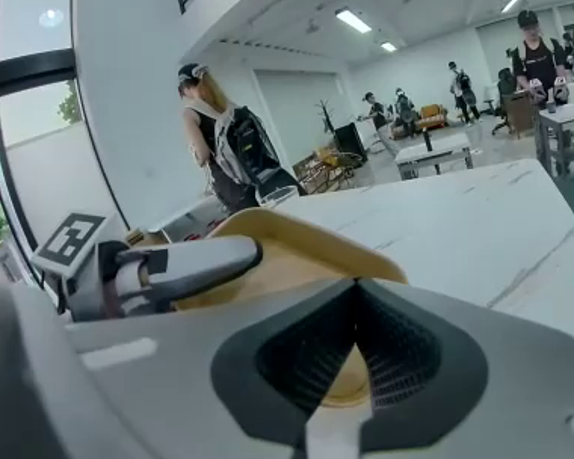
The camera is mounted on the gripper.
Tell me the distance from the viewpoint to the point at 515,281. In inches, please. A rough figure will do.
Approx. 6 in.
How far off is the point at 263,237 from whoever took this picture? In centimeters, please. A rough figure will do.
Approx. 24 cm.
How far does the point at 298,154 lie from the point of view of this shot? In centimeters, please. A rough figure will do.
Approx. 417 cm.
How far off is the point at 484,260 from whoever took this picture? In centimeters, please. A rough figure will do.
Approx. 20 cm.
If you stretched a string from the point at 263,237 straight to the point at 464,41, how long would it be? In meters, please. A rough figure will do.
Approx. 6.28 m.
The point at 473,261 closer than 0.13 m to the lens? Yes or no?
No.
